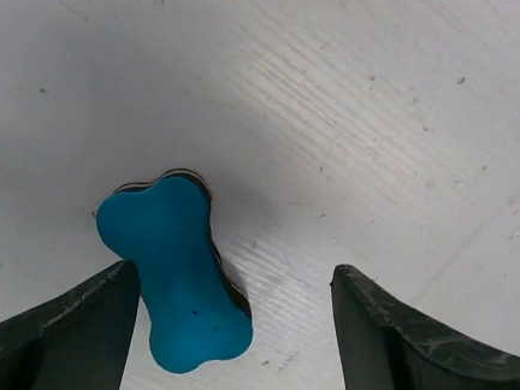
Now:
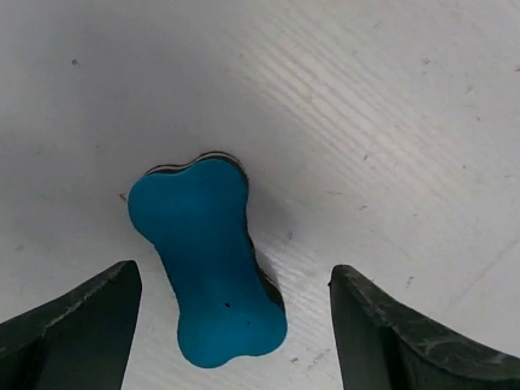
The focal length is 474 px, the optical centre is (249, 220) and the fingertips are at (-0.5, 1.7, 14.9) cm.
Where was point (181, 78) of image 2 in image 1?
[143, 102]
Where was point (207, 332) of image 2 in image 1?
[177, 339]
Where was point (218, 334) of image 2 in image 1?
[188, 340]
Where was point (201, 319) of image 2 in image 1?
[171, 327]
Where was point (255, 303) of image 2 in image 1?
[222, 310]
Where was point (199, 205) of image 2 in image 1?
[164, 220]
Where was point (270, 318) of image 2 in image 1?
[236, 324]
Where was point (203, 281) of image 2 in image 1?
[171, 290]
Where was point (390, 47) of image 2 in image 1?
[338, 66]
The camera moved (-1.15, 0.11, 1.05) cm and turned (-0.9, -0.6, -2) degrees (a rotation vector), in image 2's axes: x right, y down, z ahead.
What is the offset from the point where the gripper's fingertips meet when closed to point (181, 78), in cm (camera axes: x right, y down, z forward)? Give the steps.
Same point in image 1: (143, 102)
Lens distortion: small
Corrected for the turn = (143, 102) rotated by (0.9, 0.6, 2) degrees = (152, 91)
Shift in x = 152 - 181 = -29 px
Pixels from centre = 152 - 249 = -97 px
Depth = (focal length * move right - pixels from centre * move ahead) / shift = (474 * (-1.15) - (-97) * 1.05) / (-29) = (-545.1 - (-101.85)) / (-29) = -443.25 / (-29) = 15.3 cm
Right of the camera = (x - centre x) * depth / focal length = (181 - 249) * 15.3 / 474 = -2.2 cm
Down from the camera = (y - centre y) * depth / focal length = (78 - 220) * 15.3 / 474 = -4.6 cm
From the fingertips = (right, down, depth) - fingertips = (-2.2, -4.6, 15.3) - (-0.5, 1.7, 14.9) = (-1.7, -6.3, 0.4) cm
Between the fingers? no
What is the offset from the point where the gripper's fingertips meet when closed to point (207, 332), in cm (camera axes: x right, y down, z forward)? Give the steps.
Same point in image 1: (177, 339)
Lens distortion: small
Corrected for the turn = (177, 339) rotated by (0.9, 0.6, 2) degrees = (178, 328)
Shift in x = 178 - 207 = -29 px
Pixels from centre = 178 - 249 = -71 px
Depth = (focal length * move right - pixels from centre * move ahead) / shift = (474 * (-1.15) - (-71) * 1.05) / (-29) = (-545.1 - (-74.55)) / (-29) = -470.55 / (-29) = 16.2 cm
Right of the camera = (x - centre x) * depth / focal length = (207 - 249) * 16.2 / 474 = -1.4 cm
Down from the camera = (y - centre y) * depth / focal length = (332 - 220) * 16.2 / 474 = 3.8 cm
From the fingertips = (right, down, depth) - fingertips = (-1.4, 3.8, 16.2) - (-0.5, 1.7, 14.9) = (-0.9, 2.1, 1.3) cm
Between the fingers? no
